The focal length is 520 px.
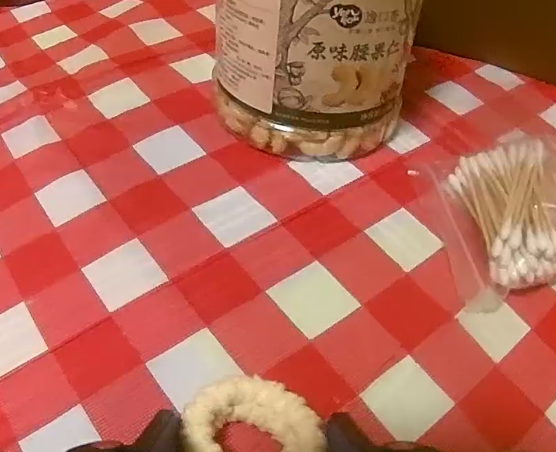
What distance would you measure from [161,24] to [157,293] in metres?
0.219

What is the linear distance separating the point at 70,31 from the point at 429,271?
289 mm

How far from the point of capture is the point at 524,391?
0.181 meters

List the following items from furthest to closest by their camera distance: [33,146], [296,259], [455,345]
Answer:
[33,146] > [296,259] > [455,345]

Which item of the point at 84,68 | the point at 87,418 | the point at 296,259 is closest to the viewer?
the point at 87,418

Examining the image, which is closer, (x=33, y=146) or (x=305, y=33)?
(x=305, y=33)

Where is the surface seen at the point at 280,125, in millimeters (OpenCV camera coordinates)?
(1, -48, 246)

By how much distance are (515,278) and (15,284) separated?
0.691 feet

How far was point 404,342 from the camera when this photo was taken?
19.3 cm

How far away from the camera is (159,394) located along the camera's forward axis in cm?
17.1

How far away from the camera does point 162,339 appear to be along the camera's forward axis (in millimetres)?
186

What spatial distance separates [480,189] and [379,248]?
0.198 feet

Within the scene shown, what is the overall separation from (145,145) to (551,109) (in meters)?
0.252

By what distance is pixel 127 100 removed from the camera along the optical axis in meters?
0.280

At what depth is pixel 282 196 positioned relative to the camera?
24.0 centimetres

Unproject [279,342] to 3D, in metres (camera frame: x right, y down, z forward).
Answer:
(0.001, 0.043, 0.189)

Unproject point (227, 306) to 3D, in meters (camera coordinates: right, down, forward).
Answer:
(-0.019, 0.031, 0.198)

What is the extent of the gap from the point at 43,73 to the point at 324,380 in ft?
0.836

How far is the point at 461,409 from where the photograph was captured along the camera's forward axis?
0.573 feet

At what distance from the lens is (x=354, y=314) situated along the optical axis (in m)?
0.200

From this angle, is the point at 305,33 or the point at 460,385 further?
the point at 305,33

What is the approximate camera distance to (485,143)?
0.896 feet

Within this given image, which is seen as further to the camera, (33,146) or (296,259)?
(33,146)
